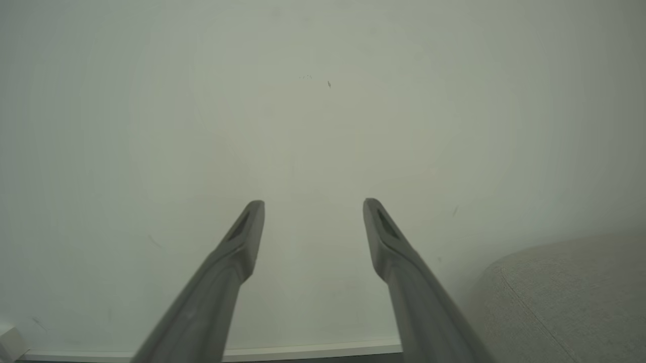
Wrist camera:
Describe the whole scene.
Two grey gripper fingers reach up in front of a plain, pale wall with a few small marks on it. A rounded, light grey fabric-covered object, perhaps part of a sofa, is at the lower right. A pale strip runs along the bottom of the wall.
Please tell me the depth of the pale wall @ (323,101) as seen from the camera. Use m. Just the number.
0.376
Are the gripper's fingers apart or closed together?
Apart
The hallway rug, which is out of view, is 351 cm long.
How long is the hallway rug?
The hallway rug is 351 cm long.
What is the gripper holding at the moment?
The gripper isn't holding anything.
